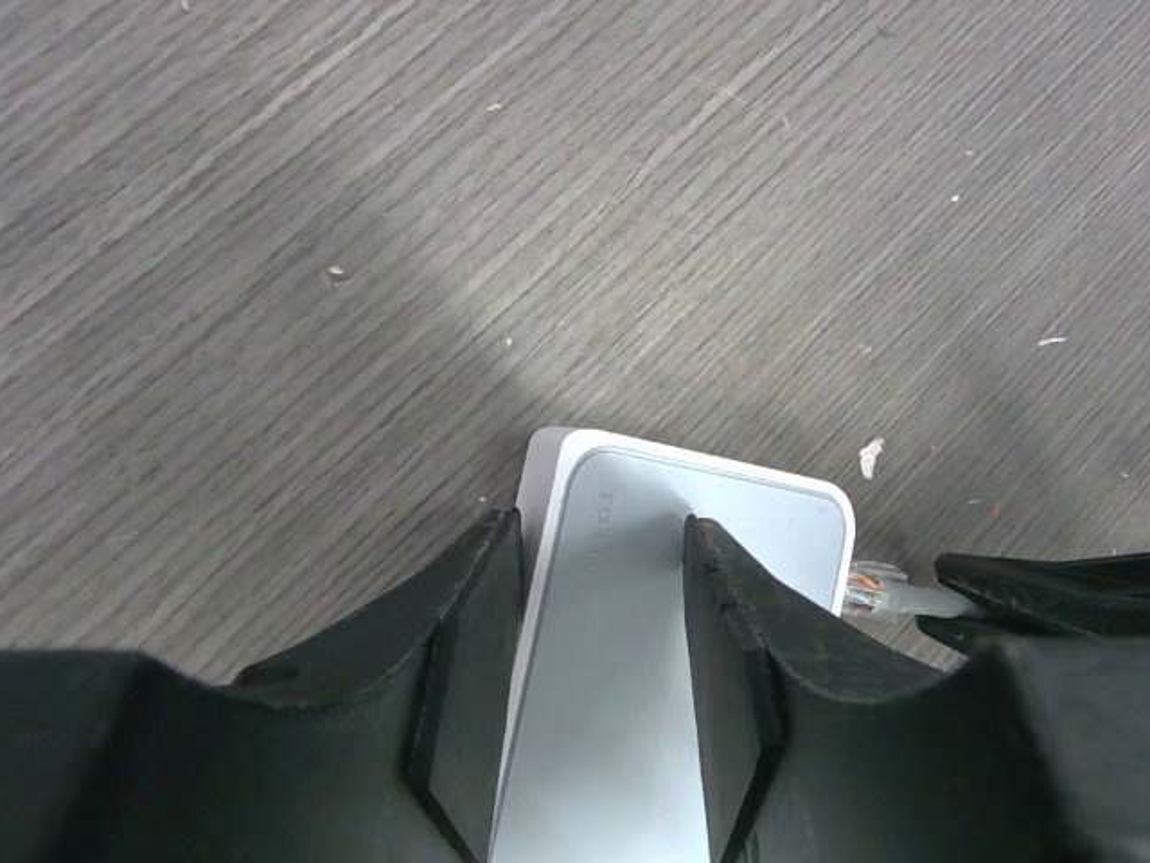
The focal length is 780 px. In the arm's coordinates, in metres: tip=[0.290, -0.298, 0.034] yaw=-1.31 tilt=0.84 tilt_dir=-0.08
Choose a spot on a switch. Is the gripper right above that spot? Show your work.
Switch: pixel (644, 613)
Spot straight below the gripper: (599, 529)
Gap right in the picture ≈ 0.006 m
Gap up in the picture ≈ -0.015 m
Picture right, in the arm's axes = (cos(yaw), sin(yaw)) = (cos(-1.31), sin(-1.31)) = (0.258, -0.966)
Picture up, in the arm's axes = (-sin(yaw), cos(yaw)) = (0.966, 0.258)
Move = gap right · picture right + gap up · picture up = 0.006 · (0.258, -0.966) + (-0.015) · (0.966, 0.258) = (-0.013, -0.010) m
Target = tip + move = (0.290, -0.298) + (-0.013, -0.010) = (0.277, -0.308) m
Distance to move = √((-0.013)² + (-0.010)²) = 0.016 m
Lined up (within 0.02 m)? 0.016 < 0.02, so yes
